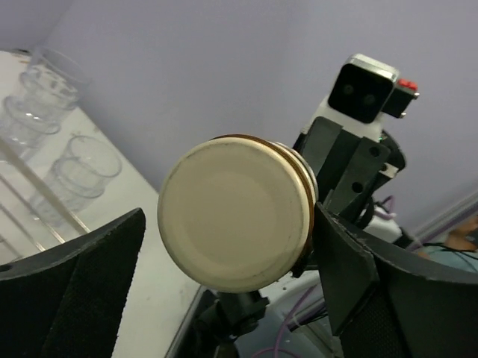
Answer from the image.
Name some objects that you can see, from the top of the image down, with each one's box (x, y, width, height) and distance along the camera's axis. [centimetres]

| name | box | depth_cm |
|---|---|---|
| clear plastic cup | [13, 46, 77, 76] | 43.5 |
| clear plastic cup | [0, 96, 61, 65] | 44.8 |
| clear plastic cup | [29, 136, 93, 90] | 41.9 |
| metal wire rack | [0, 137, 90, 128] | 42.3 |

